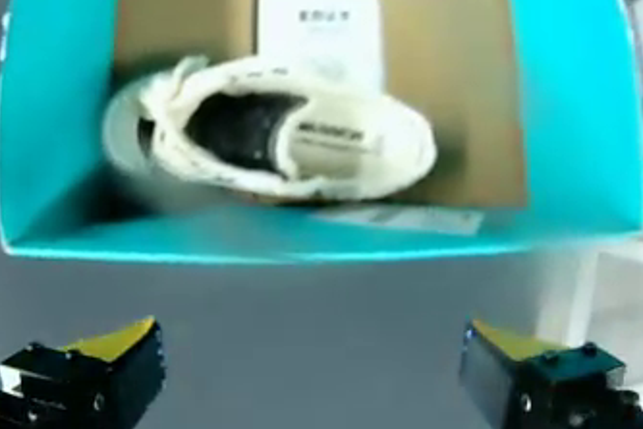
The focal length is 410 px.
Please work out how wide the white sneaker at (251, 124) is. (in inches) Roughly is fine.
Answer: Approximately 3 in.
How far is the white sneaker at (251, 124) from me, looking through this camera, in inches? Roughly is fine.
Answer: Approximately 11 in.
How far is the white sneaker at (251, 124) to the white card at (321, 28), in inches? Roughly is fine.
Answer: Approximately 5 in.
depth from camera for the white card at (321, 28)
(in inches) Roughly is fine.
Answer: Approximately 14 in.
